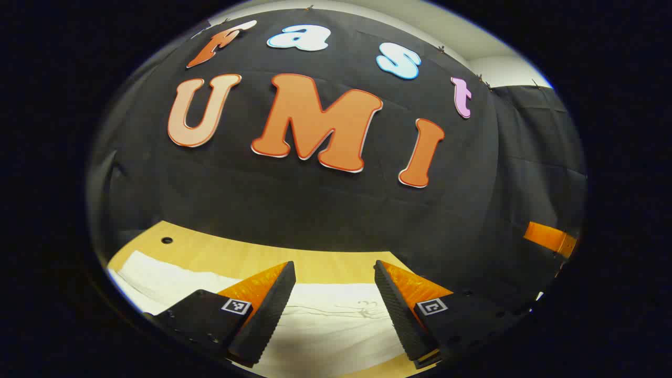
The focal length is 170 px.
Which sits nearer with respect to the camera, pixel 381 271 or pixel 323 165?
pixel 381 271

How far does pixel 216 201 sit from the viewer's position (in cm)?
56.5

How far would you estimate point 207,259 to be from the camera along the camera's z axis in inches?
14.56

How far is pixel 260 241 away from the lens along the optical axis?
2.081 ft

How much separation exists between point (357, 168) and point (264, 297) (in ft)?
1.85

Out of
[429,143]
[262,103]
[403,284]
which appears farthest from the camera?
[429,143]

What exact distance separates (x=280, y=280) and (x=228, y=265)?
0.43m

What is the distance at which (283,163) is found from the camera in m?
0.56

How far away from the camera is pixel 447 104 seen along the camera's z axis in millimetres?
530

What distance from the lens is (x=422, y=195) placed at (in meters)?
0.67

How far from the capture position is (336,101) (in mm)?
495

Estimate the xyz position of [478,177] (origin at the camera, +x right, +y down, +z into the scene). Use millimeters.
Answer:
(780, -95, 662)

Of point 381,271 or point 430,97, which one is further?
point 430,97

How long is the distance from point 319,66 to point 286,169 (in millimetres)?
451

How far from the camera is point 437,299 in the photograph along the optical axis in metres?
0.06

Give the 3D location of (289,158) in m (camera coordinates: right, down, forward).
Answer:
(-0.157, -0.136, 0.553)

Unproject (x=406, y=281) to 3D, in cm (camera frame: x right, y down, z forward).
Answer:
(5.2, 7.4, 10.0)

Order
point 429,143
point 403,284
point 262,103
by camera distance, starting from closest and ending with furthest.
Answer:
point 403,284 → point 262,103 → point 429,143

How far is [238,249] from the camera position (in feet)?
1.59

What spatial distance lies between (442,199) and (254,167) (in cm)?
81.1

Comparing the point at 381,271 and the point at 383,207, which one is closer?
the point at 381,271

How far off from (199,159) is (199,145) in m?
0.06
